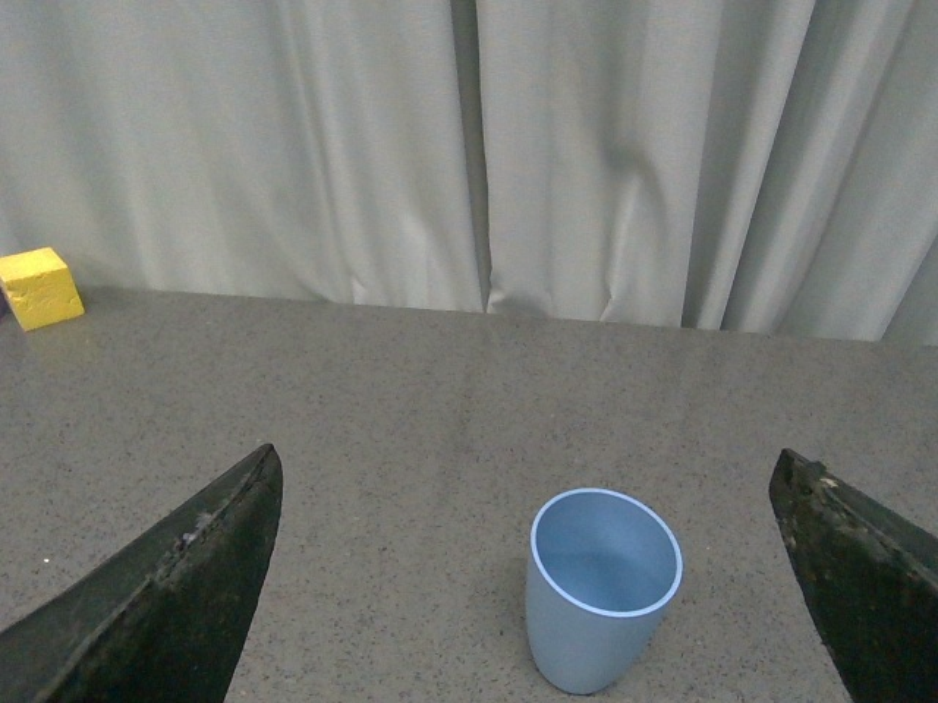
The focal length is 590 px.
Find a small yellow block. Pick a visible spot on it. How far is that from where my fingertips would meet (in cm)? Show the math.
Where the fingertips would meet: pixel (519, 483), depth ≈ 10.2 cm
Small yellow block: pixel (38, 287), depth ≈ 61.0 cm
Forward = object depth - fingertip depth = 61.0 - 10.2 = 50.8 cm
Right of the fingertips ≈ -46.1 cm
Down from the fingertips ≈ -9.7 cm
Straight-line distance = √(forward² + right² + down²) = √(50.8² + (-46.1)² + (-9.7)²) = 69.3 cm
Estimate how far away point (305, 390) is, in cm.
56.5
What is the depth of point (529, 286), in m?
0.672
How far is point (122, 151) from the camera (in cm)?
60.6
